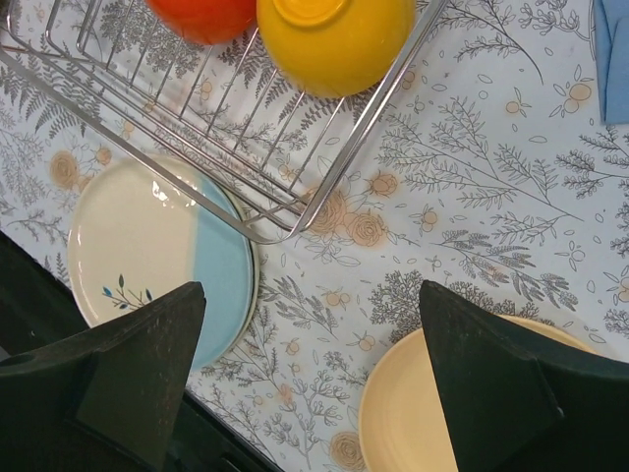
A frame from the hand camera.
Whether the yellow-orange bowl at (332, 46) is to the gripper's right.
Yes
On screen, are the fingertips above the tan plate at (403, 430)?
Yes.
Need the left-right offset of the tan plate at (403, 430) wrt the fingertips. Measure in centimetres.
7.6 cm to the right, roughly.
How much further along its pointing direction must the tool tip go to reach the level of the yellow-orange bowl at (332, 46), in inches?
Roughly 6.3 in ahead of the tips.
